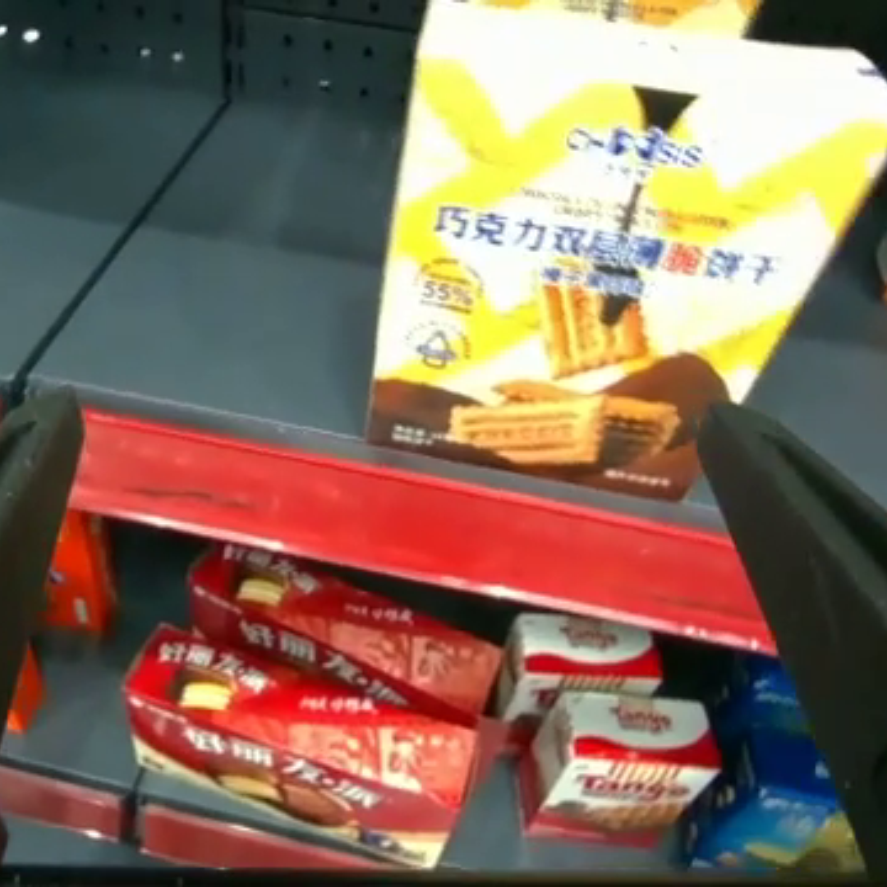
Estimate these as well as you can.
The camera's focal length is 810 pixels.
Where should a highlight box go to cover the cream wafer box near 624,755, right or left? right
Where would you grab the cream wafer box near 624,755, its left or right side, to pull it in toward the middle of the image? left
